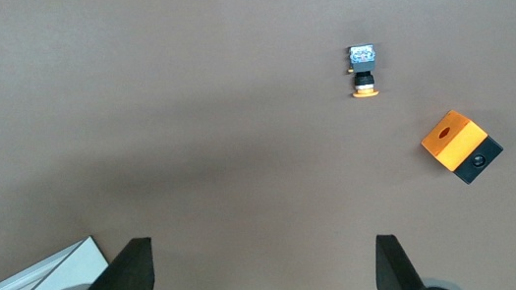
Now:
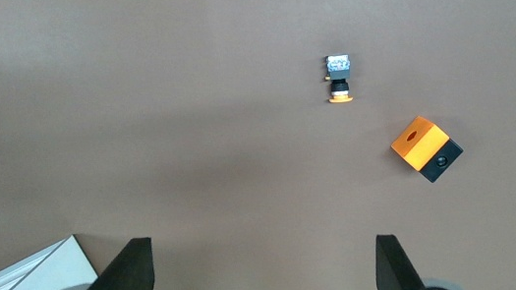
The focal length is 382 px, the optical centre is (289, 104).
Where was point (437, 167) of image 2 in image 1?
[474, 167]
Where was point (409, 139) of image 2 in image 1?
[441, 136]
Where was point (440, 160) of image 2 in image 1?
[477, 160]
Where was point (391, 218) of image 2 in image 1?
[423, 219]
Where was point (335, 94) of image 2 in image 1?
[359, 88]
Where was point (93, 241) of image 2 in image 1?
[111, 242]
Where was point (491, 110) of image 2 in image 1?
out of view
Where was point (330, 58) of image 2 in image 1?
[353, 49]
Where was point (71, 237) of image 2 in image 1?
[88, 238]
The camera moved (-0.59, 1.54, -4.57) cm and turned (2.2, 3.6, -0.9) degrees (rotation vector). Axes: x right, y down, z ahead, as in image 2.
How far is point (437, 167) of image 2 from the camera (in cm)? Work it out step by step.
Match in image 1: (474, 167)
Lens distortion: small
Without the rotation = (474, 167) rotated by (-2.2, -3.6, 0.9) degrees = (445, 183)
Shift in y = 183 - 167 = 16 px
Pixels from centre = 183 - 104 = 79 px
Depth = (focal length · move down - pixels from centre · move ahead) / shift = (382 · 1.54 - 79 · (-4.57)) / 16 = (588.28 - (-361.03)) / 16 = 949.31 / 16 = 59.3 cm
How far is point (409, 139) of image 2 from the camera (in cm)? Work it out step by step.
Match in image 1: (441, 136)
Lens distortion: small
Without the rotation = (441, 136) rotated by (-2.2, -3.6, 0.9) degrees = (414, 152)
Shift in y = 152 - 139 = 13 px
Pixels from centre = 152 - 104 = 48 px
Depth = (focal length · move down - pixels from centre · move ahead) / shift = (382 · 1.54 - 48 · (-4.57)) / 13 = (588.28 - (-219.36)) / 13 = 807.64 / 13 = 62.1 cm
